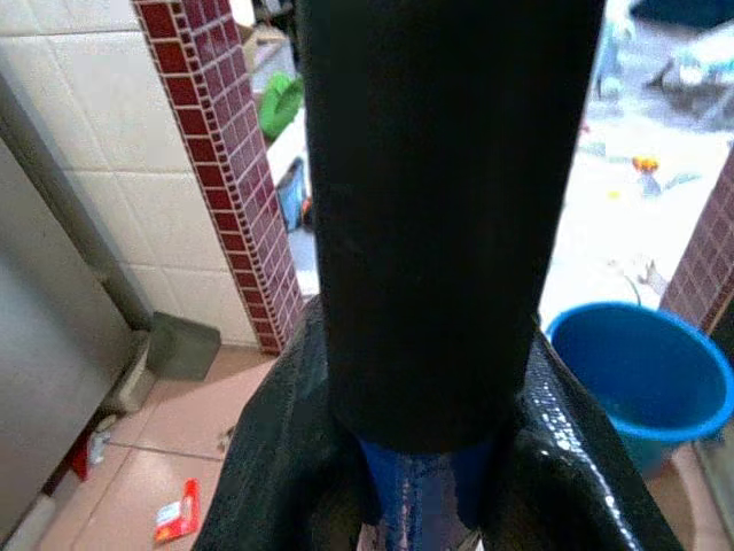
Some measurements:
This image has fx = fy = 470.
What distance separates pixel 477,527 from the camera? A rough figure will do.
7 centimeters

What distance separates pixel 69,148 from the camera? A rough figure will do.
87 centimeters

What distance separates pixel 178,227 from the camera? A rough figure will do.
94 centimeters

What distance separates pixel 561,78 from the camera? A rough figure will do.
5 centimeters

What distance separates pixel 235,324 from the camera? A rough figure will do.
110 centimeters

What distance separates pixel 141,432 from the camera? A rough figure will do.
101 centimeters

